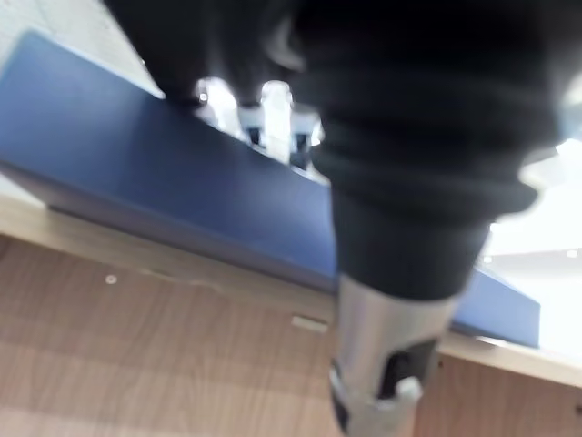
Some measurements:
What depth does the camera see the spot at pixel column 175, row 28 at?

Depth: 6.7 cm.

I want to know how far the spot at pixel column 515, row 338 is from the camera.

The camera is 16.7 cm from the spot at pixel column 515, row 338.

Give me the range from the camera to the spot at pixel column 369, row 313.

The spot at pixel column 369, row 313 sits about 7.0 cm away.

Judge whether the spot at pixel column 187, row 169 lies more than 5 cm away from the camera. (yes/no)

Yes.

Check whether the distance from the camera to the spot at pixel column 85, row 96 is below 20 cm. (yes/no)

Yes.

